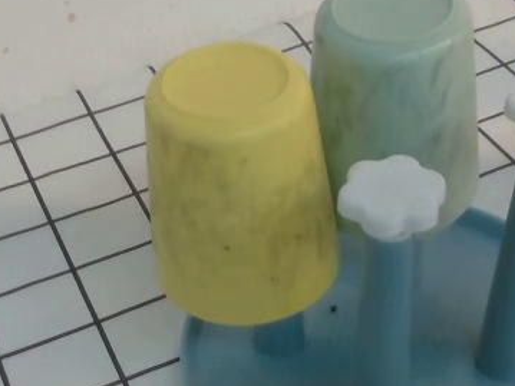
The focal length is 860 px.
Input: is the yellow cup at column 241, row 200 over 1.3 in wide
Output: yep
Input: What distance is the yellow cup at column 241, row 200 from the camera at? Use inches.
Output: around 12 in
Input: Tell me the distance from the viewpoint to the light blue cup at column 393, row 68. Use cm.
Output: around 32 cm
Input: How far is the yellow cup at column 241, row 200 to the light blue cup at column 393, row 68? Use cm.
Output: around 7 cm
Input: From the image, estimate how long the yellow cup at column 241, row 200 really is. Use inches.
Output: around 4 in
